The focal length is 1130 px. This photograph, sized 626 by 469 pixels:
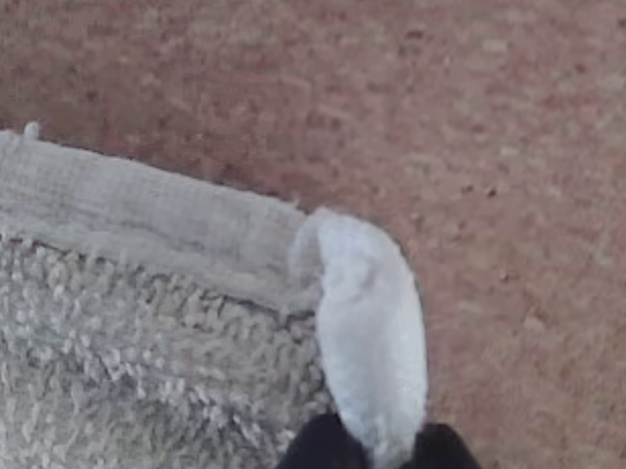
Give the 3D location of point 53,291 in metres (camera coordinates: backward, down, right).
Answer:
(-0.104, 0.006, -0.025)

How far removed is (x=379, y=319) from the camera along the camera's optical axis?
9.8 cm

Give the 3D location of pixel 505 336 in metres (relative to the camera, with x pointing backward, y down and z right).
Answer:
(-0.101, 0.009, 0.017)

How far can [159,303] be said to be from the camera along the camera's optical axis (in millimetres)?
102

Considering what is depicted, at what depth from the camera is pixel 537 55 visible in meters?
0.10

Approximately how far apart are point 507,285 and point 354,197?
0.02 metres

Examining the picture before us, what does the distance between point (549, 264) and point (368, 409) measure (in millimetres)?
21

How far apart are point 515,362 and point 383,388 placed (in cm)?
1.3

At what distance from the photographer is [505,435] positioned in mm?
103

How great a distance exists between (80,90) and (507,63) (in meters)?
0.04

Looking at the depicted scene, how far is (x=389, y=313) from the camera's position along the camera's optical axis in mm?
98

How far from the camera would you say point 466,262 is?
10.1 cm

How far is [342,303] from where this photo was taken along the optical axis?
0.321 feet

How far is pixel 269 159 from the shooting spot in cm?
10.3

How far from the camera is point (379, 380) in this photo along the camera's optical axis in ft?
0.32

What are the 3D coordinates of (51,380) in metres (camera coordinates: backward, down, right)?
(-0.106, 0.014, -0.026)
